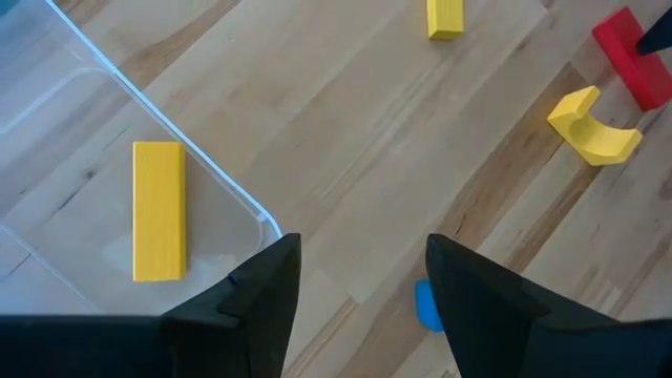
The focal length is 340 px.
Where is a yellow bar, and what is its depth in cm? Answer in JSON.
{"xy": [159, 211], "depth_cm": 21.9}
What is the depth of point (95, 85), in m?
0.232
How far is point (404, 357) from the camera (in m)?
0.266
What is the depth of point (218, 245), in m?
0.244
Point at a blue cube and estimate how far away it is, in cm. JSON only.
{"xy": [425, 306], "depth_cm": 26.0}
